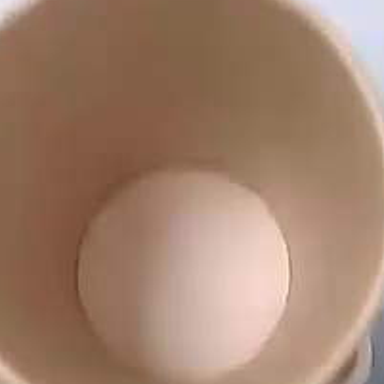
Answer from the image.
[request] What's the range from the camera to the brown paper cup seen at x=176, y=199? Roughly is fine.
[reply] The brown paper cup seen at x=176, y=199 sits about 22 centimeters away.
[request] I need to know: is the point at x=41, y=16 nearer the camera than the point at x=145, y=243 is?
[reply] yes
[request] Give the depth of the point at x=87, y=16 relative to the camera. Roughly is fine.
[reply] Around 17 centimeters.
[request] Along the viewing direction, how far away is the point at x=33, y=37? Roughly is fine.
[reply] It's about 16 centimeters away.
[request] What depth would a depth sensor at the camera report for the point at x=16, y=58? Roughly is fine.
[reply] 16 centimeters or so.
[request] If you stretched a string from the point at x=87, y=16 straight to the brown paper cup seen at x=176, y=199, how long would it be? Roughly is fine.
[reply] Roughly 7 centimeters.
